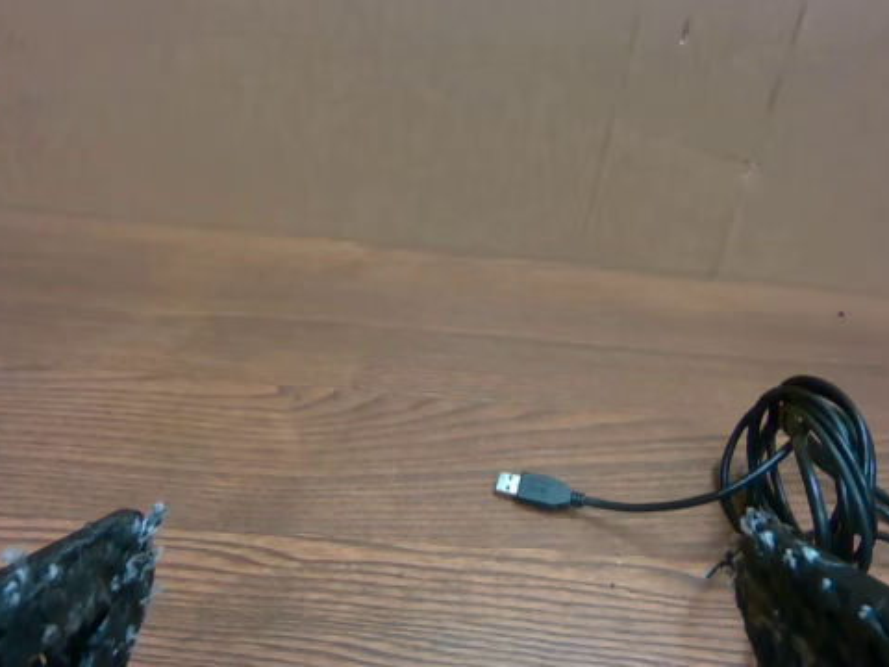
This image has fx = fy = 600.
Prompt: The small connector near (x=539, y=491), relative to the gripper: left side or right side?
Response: Right!

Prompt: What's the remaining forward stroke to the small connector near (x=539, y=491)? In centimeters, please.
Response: About 19 centimeters.

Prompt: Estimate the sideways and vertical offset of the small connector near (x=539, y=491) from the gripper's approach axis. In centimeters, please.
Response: 5 centimeters right; 15 centimeters down.

